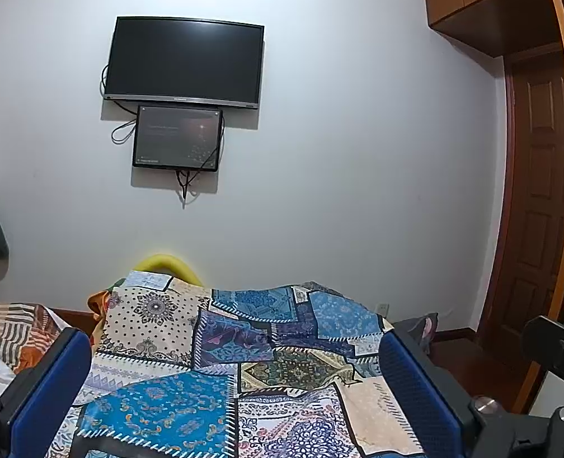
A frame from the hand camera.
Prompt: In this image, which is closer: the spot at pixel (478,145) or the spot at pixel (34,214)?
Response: The spot at pixel (34,214)

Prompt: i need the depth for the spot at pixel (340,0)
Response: About 5.3 ft

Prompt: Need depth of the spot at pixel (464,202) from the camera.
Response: About 6.6 ft

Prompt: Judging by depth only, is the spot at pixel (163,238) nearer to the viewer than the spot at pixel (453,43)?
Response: Yes

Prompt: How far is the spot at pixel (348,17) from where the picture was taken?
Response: About 5.4 ft

